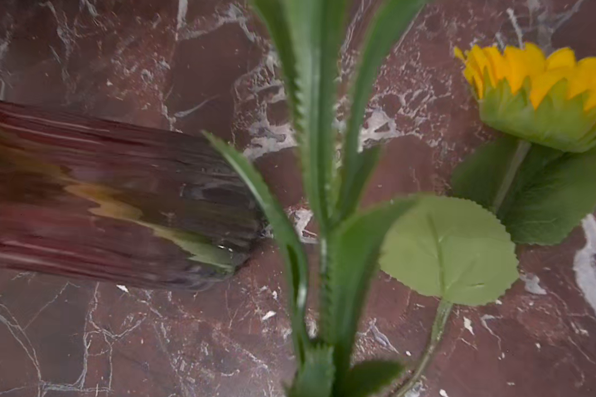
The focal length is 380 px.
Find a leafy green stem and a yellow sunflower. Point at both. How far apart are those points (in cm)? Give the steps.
Leafy green stem: pixel (445, 309), depth ~ 21.9 cm
Yellow sunflower: pixel (560, 100), depth ~ 17.9 cm
Gap in the image plane ~ 11.4 cm
Depth gap = 21.9 - 17.9 = 4.0 cm
Distance = sqrt(gap in the image plane**2 + depth gap**2) = sqrt(11.4**2 + 4.0**2) = 12.1 cm
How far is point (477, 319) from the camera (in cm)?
22.6
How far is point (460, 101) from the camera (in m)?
0.25
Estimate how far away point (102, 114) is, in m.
0.38
